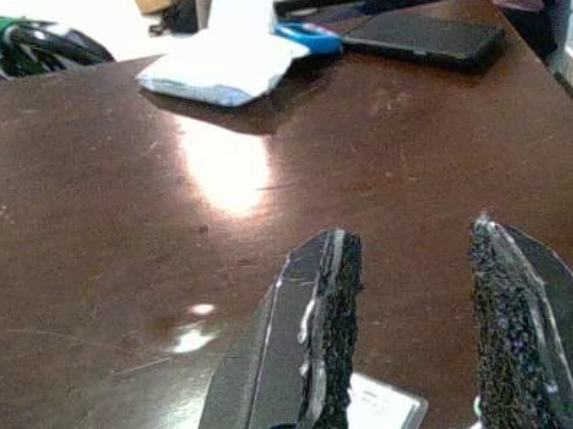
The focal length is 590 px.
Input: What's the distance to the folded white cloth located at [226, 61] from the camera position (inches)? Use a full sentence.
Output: The range from the camera to the folded white cloth located at [226, 61] is 22in.
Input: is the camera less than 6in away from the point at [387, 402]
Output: No.
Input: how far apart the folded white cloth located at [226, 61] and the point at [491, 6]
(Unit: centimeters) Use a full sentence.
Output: distance from the folded white cloth located at [226, 61] to the point at [491, 6] is roughly 29cm
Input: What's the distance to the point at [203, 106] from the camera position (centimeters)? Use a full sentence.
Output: The distance between the lens and the point at [203, 106] is 57cm.
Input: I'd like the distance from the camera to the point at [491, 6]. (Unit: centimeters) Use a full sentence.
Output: The camera sees the point at [491, 6] at a depth of 61cm.
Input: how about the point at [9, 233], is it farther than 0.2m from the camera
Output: Yes.
